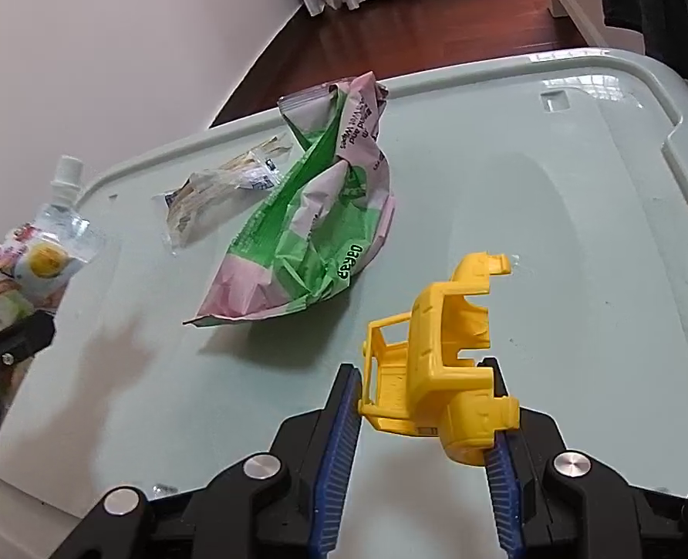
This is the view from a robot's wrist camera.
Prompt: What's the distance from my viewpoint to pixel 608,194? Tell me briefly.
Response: Pixel 608,194 sits 9.4 inches from the camera.

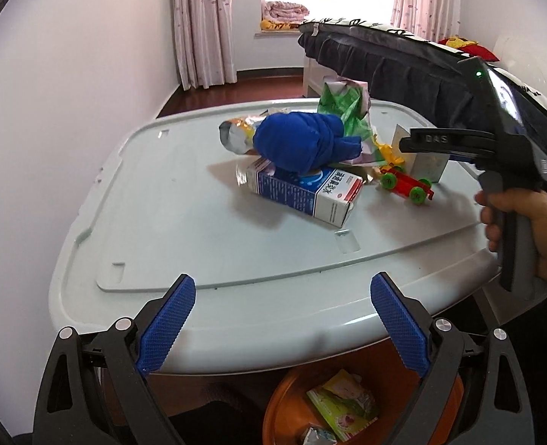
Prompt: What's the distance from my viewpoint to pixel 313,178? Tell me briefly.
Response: Pixel 313,178 sits 8.9 inches from the camera.

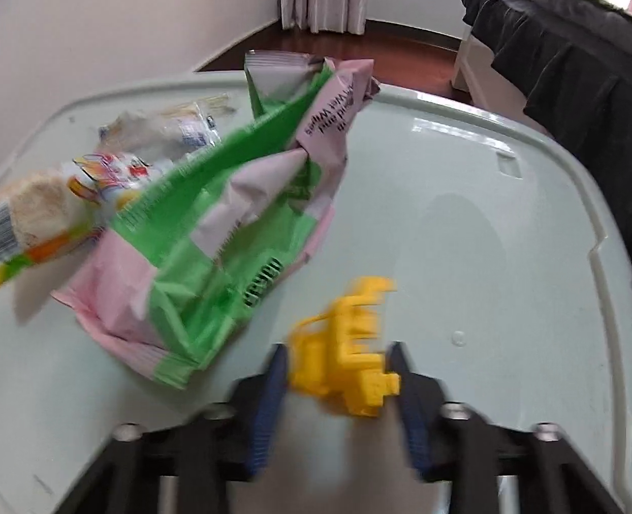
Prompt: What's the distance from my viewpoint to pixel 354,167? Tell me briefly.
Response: Pixel 354,167 sits 7.5 inches from the camera.

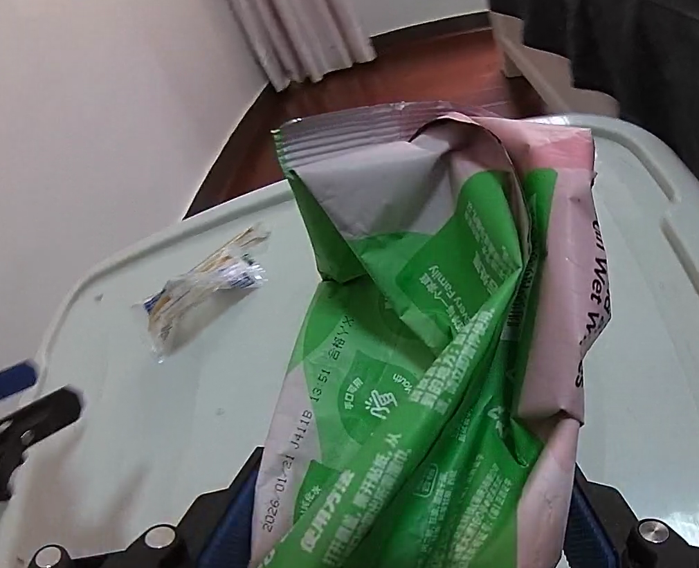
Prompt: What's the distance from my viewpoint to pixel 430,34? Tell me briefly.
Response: Pixel 430,34 sits 68.9 inches from the camera.

